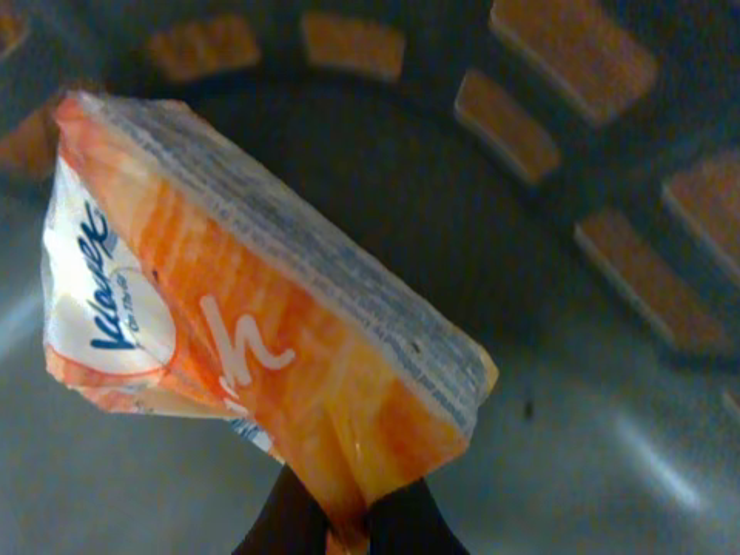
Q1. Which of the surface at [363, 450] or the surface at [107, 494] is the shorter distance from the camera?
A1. The surface at [363, 450]

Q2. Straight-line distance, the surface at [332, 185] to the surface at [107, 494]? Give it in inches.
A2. About 3.2 in

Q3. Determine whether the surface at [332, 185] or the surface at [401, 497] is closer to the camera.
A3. The surface at [401, 497]

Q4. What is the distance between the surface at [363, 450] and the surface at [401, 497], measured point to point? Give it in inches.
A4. About 0.3 in

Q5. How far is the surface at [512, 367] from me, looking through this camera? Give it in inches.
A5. About 4.1 in

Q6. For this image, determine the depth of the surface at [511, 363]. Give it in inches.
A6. About 4.1 in

